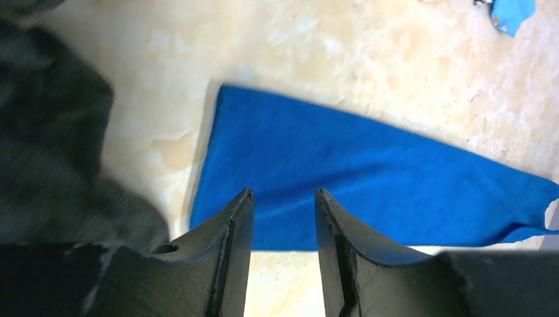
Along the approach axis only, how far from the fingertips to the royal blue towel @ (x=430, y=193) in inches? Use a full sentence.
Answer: The remaining forward travel before the fingers are even with the royal blue towel @ (x=430, y=193) is 4.9in.
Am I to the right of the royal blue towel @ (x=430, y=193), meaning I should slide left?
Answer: No
